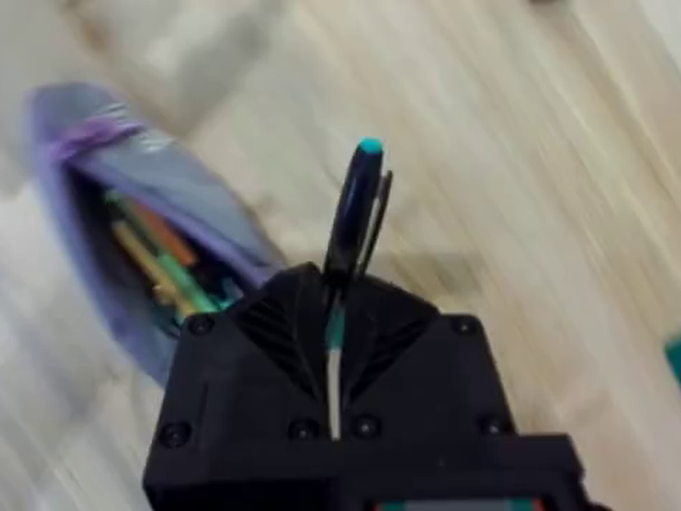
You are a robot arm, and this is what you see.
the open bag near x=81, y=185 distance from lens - 28.7 cm
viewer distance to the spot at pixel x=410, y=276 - 39.0 cm
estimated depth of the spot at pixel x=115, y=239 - 32.1 cm
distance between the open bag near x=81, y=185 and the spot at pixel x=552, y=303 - 33.7 cm
